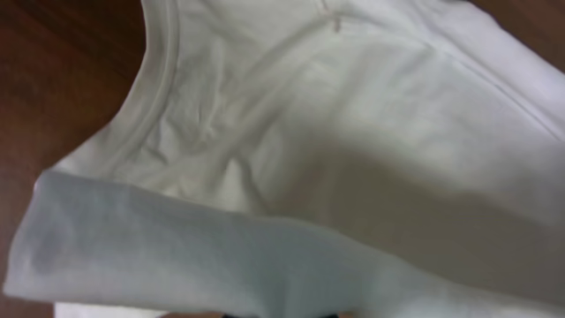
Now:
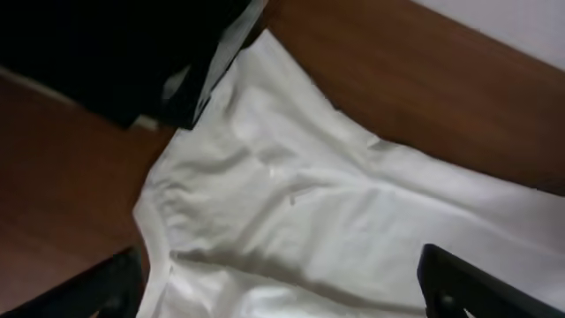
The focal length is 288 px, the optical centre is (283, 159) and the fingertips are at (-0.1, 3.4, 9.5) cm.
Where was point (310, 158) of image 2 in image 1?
out of view
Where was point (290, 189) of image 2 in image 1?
[336, 14]
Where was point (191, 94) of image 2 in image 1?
out of view
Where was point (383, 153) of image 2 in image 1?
[449, 6]
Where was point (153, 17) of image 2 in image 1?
out of view
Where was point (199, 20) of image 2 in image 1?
out of view
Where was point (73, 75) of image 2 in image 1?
out of view
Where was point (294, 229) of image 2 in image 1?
[331, 67]
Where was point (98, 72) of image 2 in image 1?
out of view
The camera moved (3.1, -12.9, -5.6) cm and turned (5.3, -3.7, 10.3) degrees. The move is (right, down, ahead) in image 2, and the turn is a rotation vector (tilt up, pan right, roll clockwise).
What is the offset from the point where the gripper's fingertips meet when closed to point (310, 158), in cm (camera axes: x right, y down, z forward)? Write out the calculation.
Same point in image 1: out of view, so can't triangulate
Depth ≈ 30.4 cm
Right of the camera = (x - centre x) × depth / focal length = (310 - 283) × 30.4 / 288 = 2.8 cm
Down from the camera = (y - centre y) × depth / focal length = (158 - 159) × 30.4 / 288 = -0.1 cm
From the fingertips = (right, down, depth) - fingertips = (2.8, -0.1, 30.4) - (-0.1, 3.4, 9.5) = (2.9, -3.5, 20.9) cm
Would the fingertips close on that exact spot? no
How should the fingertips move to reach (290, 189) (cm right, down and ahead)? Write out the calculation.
Same point in image 1: (336, 14)
Lens distortion: small
Without the rotation = (336, 14) rotated by (-5.3, 3.7, -10.3) degrees = (329, 36)
Shift in y = 36 - 189 = -153 px
Pixels from centre = 36 - 159 = -123 px
Depth = (focal length × move down - pixels from centre × move ahead) / shift = (288 × (-12.9) - (-123) × (-5.6)) / (-153) = (-3715.2 - 688.8) / (-153) = -4404 / (-153) = 28.8 cm
Right of the camera = (x - centre x) × depth / focal length = (290 - 283) × 28.8 / 288 = 0.7 cm
Down from the camera = (y - centre y) × depth / focal length = (189 - 159) × 28.8 / 288 = 3.0 cm
From the fingertips = (right, down, depth) - fingertips = (0.7, 3.0, 28.8) - (-0.1, 3.4, 9.5) = (0.8, -0.4, 19.3) cm
Would the fingertips close on that exact spot? no
